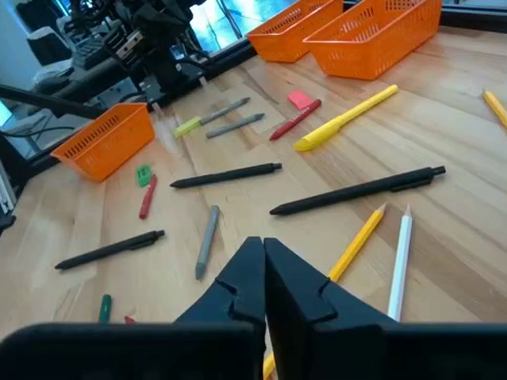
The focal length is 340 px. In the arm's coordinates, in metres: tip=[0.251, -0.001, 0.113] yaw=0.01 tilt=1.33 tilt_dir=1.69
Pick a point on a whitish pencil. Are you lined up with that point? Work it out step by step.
Whitish pencil: pixel (400, 259)
Where the gripper would land, going straight down: below the image
Offset right in the image ≈ 0.056 m
Offset up in the image ≈ 0.079 m
Image right, in the arm's axes = (cos(yaw), sin(yaw)) = (cos(0.01), sin(0.01)) = (1.000, 0.010)
Image up, in the arm's axes = (-sin(yaw), cos(yaw)) = (-0.010, 1.000)
Move = offset right * image right + offset up * image up = 0.056 * (1.000, 0.010) + 0.079 * (-0.010, 1.000) = (0.055, 0.080) m
Goal = tip + move = (0.251, -0.001) + (0.055, 0.080) = (0.306, 0.079) m
Distance to move = sqrt(0.055^2 + 0.080^2) = 0.097 m
Lined up (within 0.02 m)? 0.097 >= 0.02, so no
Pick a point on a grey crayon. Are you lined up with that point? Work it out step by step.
Grey crayon: pixel (205, 242)
Where the gripper would land, going straight down: below the image
Offset right in the image ≈ -0.092 m
Offset up in the image ≈ 0.155 m
Image right, in the arm's axes = (cos(yaw), sin(yaw)) = (cos(0.01), sin(0.01)) = (1.000, 0.010)
Image up, in the arm's axes = (-sin(yaw), cos(yaw)) = (-0.010, 1.000)
Move = offset right * image right + offset up * image up = -0.092 * (1.000, 0.010) + 0.155 * (-0.010, 1.000) = (-0.094, 0.154) m
Goal = tip + move = (0.251, -0.001) + (-0.094, 0.154) = (0.157, 0.153) m
Distance to move = sqrt((-0.094)^2 + 0.154^2) = 0.180 m
Lined up (within 0.02 m)? 0.180 >= 0.02, so no
